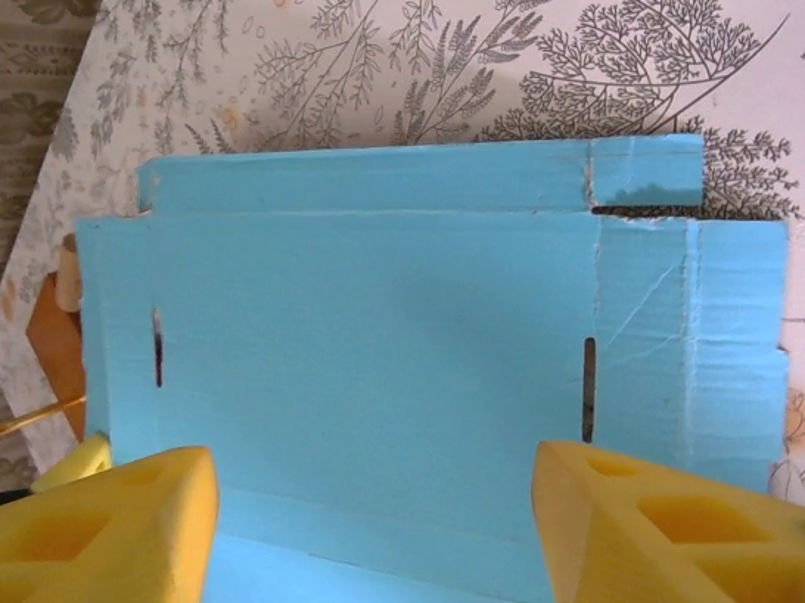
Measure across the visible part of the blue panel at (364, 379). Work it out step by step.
True size ≈ 30.3 cm
Edges: (89, 389), (786, 365)
Size in the image = √((786 − 89)² + (389 − 365)²) = 697 px
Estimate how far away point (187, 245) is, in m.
0.263
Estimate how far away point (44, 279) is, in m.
0.531
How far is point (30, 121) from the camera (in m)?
0.494
